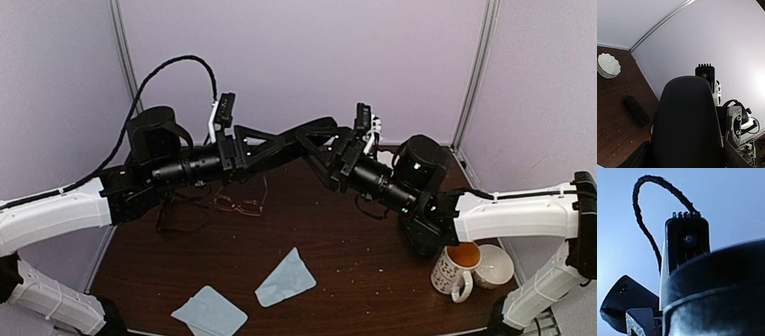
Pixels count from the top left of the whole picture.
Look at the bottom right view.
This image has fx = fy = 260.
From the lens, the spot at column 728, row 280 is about 2.1 inches away.
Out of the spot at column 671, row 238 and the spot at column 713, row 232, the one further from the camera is the spot at column 713, row 232.
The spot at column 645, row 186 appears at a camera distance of 28.2 inches.
